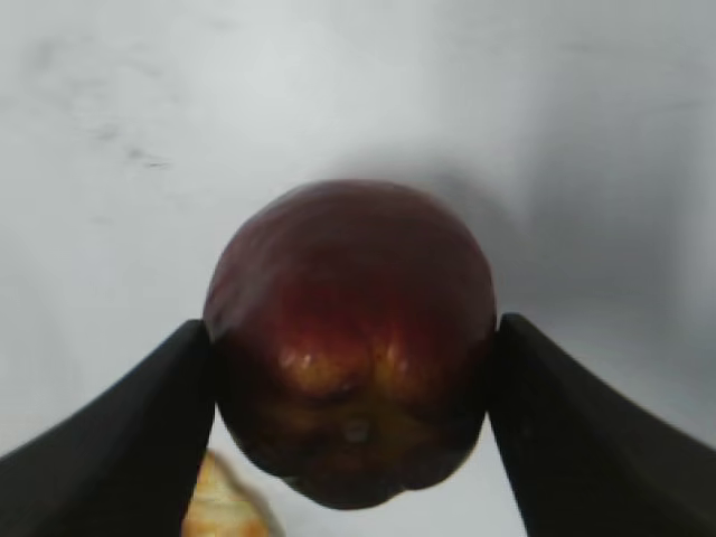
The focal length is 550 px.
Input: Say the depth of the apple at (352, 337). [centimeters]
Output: About 9.6cm
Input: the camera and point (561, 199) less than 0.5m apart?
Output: Yes
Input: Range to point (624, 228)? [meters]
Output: About 0.187m
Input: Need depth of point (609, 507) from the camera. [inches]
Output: About 2.9in
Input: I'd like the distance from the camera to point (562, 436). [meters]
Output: About 0.089m
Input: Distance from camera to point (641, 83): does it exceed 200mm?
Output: No
